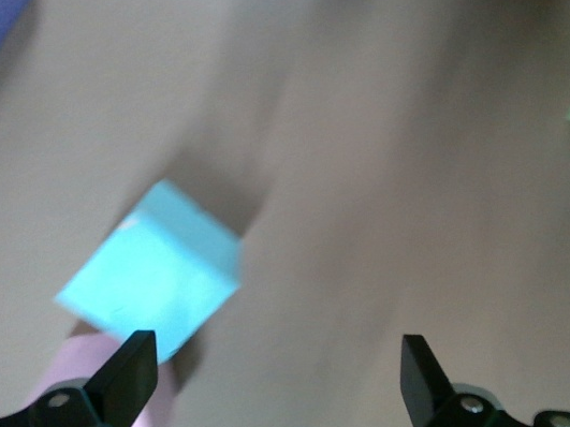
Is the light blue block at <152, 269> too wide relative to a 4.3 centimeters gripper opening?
Yes
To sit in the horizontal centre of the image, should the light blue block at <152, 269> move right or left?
right
